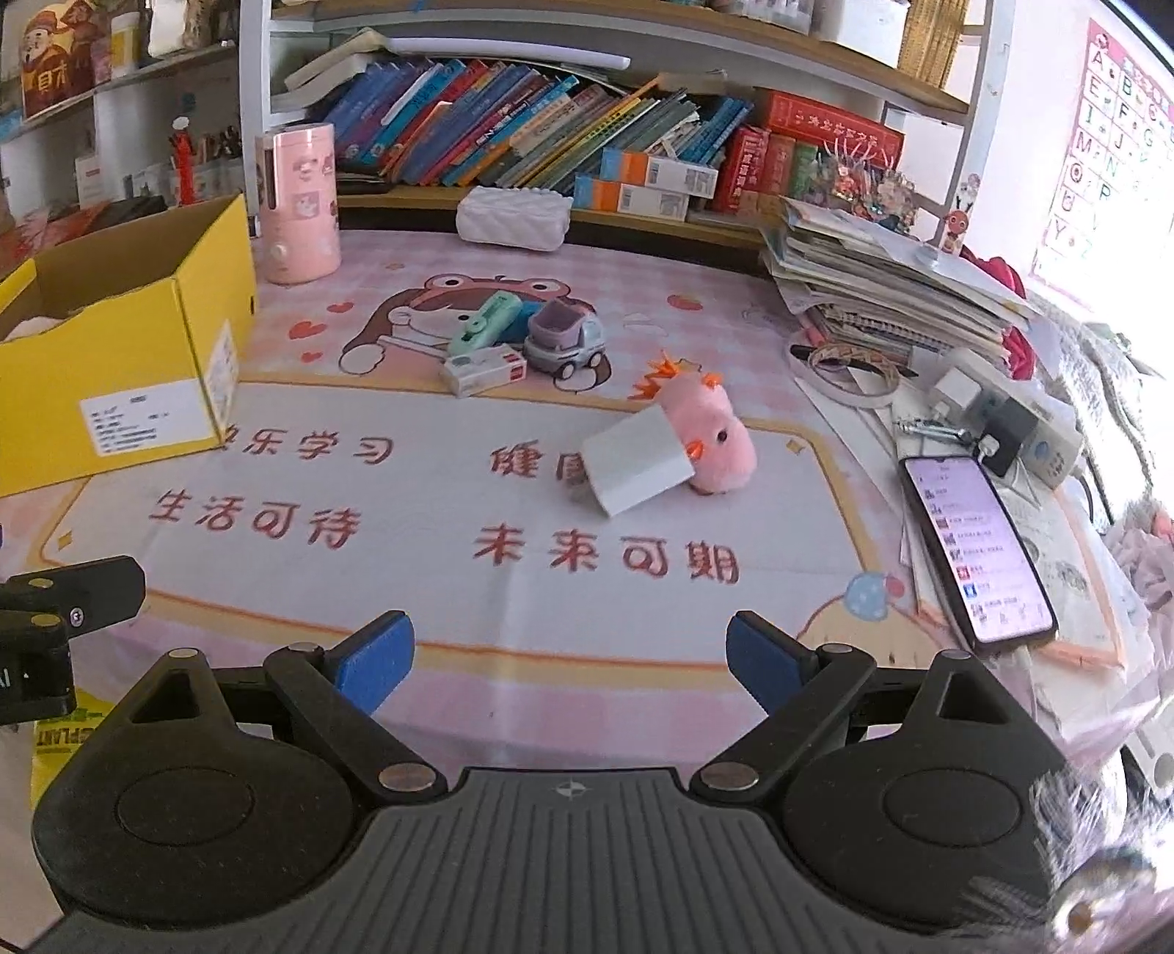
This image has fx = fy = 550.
Depth of the phone from the viewer? Roughly is fine.
Answer: 247 millimetres
What would you say the width of the white block at 633,461 is? Roughly is fine.
Answer: 50 millimetres
What distance is the white block at 633,461 from the camera at? Roughly is fine.
Answer: 271 millimetres
